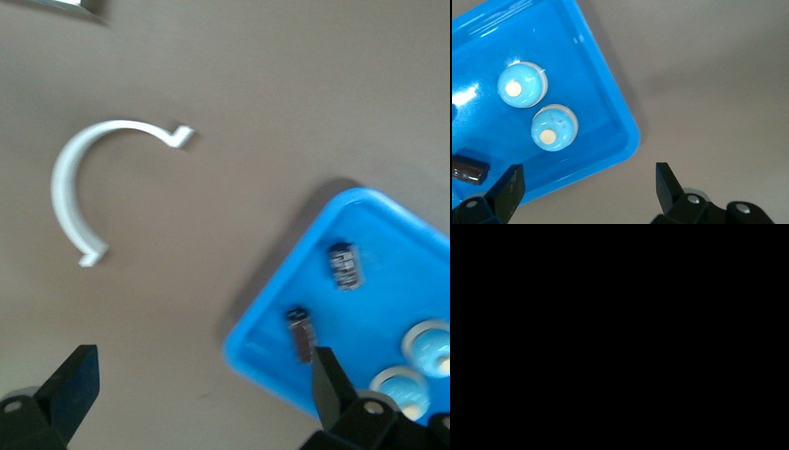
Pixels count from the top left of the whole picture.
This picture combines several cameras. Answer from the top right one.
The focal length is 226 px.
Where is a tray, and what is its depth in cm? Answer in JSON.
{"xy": [487, 39], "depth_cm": 31.0}
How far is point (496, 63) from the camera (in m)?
0.316
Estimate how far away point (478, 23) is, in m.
0.286
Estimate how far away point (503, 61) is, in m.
0.315
